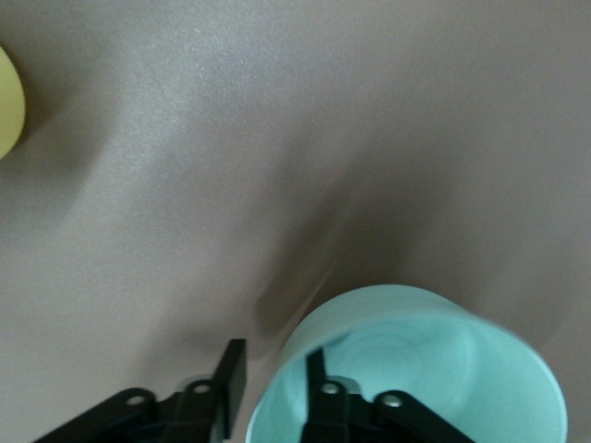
* **camera-to-point at <299, 338> distance:** 14.0cm
* **the bowl near <416, 360> range from camera:** 16.0cm
* **depth of the point at <428, 149>:** 14.7cm
* **farther-by the point at <553, 277> vs the point at <137, 400>:** 5.9cm
* **3D dist the point at <428, 149> to the bowl near <416, 360>:** 9.3cm
* **distance between the point at <553, 277> and the point at <137, 400>:** 18.2cm
